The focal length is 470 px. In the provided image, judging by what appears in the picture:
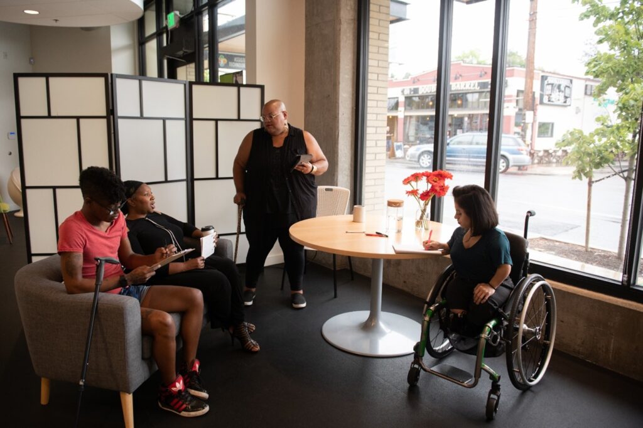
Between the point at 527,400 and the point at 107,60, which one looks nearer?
the point at 527,400

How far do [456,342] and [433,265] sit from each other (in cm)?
140

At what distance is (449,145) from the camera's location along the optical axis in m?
3.78

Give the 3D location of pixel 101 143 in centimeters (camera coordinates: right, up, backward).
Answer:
(-174, 56, -373)

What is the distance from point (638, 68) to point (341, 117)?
2.39m

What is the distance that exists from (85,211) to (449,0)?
3.04m

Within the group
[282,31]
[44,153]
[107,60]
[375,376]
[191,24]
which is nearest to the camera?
[375,376]

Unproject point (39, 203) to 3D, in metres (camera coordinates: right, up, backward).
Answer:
(-2.20, 0.09, -3.68)

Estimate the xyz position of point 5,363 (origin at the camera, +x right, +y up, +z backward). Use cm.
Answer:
(-186, -88, -277)

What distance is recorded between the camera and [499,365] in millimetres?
2812

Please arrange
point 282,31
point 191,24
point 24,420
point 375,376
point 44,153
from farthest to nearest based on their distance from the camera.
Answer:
1. point 191,24
2. point 282,31
3. point 44,153
4. point 375,376
5. point 24,420

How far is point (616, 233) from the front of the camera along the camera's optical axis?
282cm

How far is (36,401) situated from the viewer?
2.38 meters

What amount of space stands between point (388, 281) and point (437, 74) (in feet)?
5.96

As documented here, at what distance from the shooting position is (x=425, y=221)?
3.20 m

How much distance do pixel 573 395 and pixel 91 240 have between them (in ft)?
8.35

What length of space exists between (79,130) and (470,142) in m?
3.02

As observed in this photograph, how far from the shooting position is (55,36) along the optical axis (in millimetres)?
8625

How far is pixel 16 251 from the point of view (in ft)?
17.6

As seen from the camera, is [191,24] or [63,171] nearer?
[63,171]

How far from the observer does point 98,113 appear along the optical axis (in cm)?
368

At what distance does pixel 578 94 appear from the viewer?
2898 millimetres

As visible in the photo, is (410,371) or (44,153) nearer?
(410,371)
